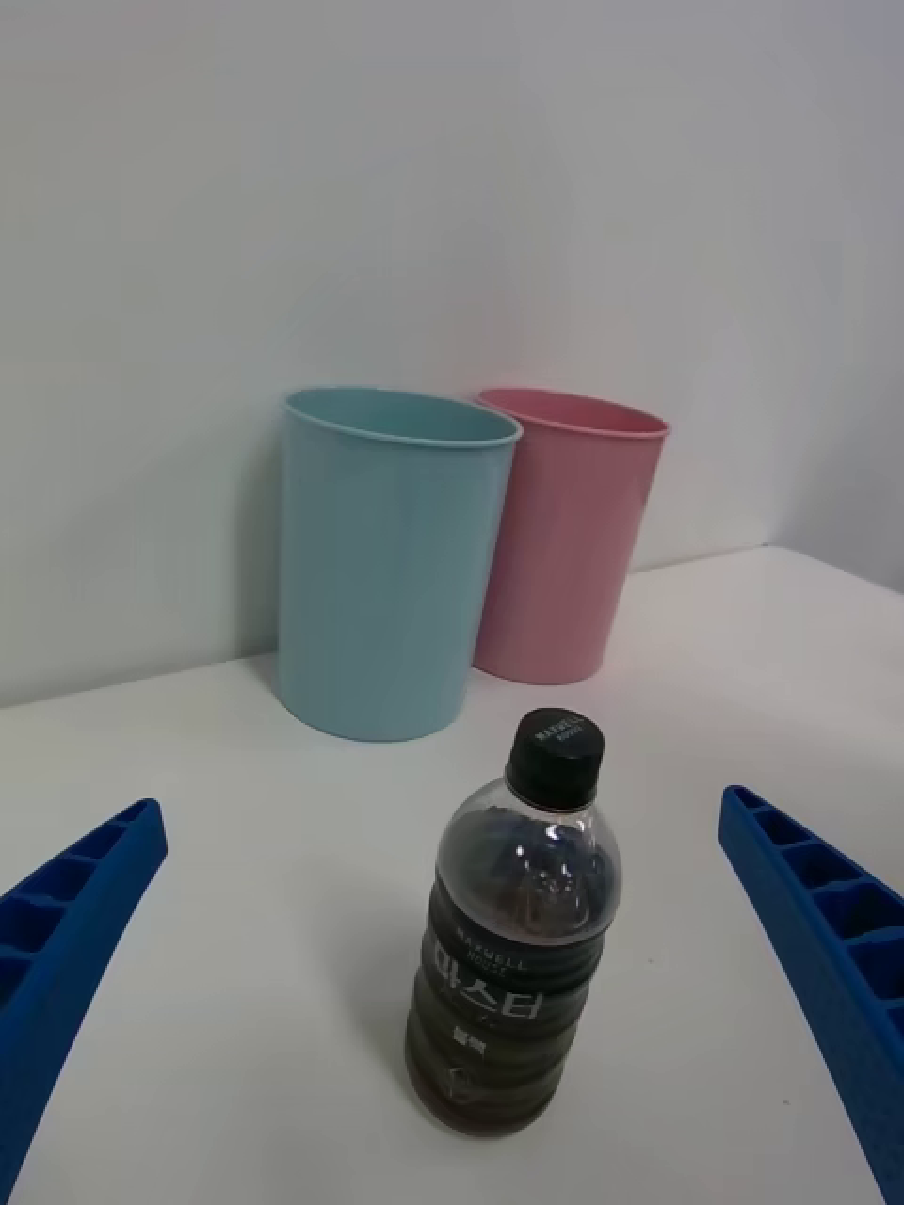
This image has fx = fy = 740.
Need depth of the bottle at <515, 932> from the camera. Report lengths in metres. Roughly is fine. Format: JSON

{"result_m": 0.25}

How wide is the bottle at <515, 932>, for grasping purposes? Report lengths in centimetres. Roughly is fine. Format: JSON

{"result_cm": 7}

